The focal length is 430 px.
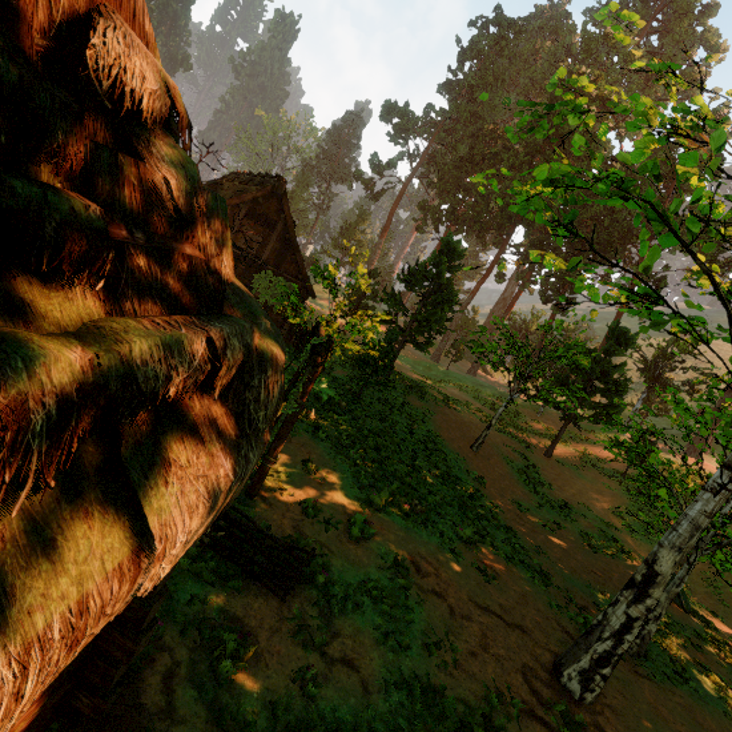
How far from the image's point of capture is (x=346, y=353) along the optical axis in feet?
89.9

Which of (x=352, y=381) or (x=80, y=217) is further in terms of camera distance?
(x=352, y=381)

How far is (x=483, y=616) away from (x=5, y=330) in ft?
34.7

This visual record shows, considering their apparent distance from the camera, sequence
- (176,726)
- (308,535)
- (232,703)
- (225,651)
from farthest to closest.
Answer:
(308,535)
(225,651)
(232,703)
(176,726)

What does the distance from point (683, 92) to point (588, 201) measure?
65.2m

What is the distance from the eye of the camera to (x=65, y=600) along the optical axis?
4.84ft

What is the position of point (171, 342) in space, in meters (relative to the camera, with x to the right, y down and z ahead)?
(-0.95, -0.12, 2.02)

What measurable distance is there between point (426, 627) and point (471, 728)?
5.62 ft

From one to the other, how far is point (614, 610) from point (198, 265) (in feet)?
32.7

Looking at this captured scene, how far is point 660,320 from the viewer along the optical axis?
8.83 metres

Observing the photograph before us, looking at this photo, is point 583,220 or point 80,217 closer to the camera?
point 80,217

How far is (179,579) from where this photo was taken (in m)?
6.69

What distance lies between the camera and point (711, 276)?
24.8ft

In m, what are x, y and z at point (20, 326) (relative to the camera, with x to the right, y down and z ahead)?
(-1.27, -0.15, 1.50)

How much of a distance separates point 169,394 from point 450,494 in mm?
14645

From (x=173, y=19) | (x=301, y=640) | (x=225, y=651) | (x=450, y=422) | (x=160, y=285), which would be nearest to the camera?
(x=160, y=285)

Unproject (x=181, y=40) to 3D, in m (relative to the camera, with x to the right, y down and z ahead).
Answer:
(-32.99, -58.18, 72.02)

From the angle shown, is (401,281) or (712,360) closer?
(401,281)

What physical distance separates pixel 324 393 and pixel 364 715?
10.8 meters

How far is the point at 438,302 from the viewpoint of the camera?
2375 cm

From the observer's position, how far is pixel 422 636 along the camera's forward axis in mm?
8360

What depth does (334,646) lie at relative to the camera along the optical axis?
7.29m

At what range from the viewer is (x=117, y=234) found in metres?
2.09
